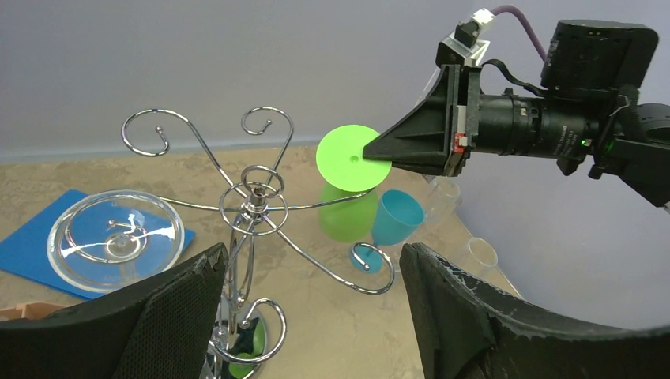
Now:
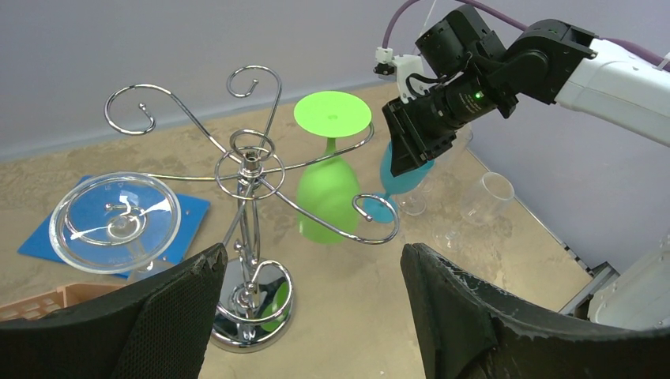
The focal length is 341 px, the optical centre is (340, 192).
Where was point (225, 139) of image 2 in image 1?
[220, 172]
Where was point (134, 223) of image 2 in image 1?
[135, 243]
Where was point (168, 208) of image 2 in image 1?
[170, 233]
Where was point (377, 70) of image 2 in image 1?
moved
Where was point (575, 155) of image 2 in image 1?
[555, 231]
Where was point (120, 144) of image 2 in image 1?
[113, 163]
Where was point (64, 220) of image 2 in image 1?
[64, 231]
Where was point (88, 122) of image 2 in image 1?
[85, 137]
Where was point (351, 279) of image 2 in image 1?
[328, 330]
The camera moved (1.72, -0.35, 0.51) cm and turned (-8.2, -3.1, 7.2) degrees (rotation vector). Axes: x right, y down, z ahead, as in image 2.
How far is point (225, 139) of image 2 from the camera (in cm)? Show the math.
In image 1: (220, 172)
Lens distortion: small
Corrected for the turn = (220, 172) rotated by (8.2, 3.1, -7.2) degrees = (234, 137)
Shift in x = 234 - 225 = 9 px, too small to triangulate
Estimated depth ≈ 72.4 cm
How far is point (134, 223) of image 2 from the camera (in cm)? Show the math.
In image 1: (135, 243)
Lens distortion: small
Corrected for the turn = (135, 243) rotated by (8.2, 3.1, -7.2) degrees = (167, 216)
Shift in x = 167 - 134 = 33 px
Pixels from centre = 167 - 340 = -173 px
Depth = (focal length * move right - pixels from centre * move ahead) / shift = (341 * 1.72 - (-173) * 0.51) / 33 = (586.52 - (-88.23)) / 33 = 674.75 / 33 = 20.4 cm
